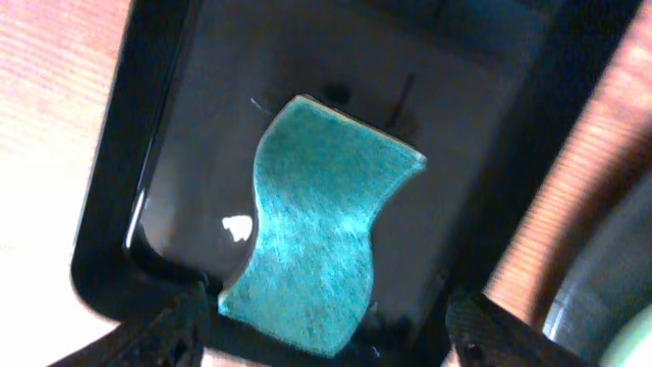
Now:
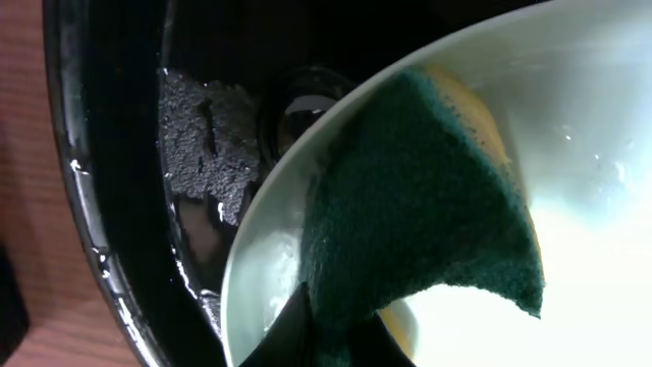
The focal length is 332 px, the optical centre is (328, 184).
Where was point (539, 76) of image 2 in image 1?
out of view
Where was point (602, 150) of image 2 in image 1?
out of view
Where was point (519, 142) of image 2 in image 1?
out of view
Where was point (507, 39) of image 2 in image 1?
out of view
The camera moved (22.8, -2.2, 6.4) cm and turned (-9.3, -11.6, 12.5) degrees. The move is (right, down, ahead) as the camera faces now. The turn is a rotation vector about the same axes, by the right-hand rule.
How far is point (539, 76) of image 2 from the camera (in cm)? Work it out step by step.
In image 1: out of view, so can't triangulate
Estimated depth ~ 9.0 cm
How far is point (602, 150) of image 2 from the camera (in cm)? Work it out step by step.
In image 1: out of view, so can't triangulate
Estimated depth ~ 9.8 cm
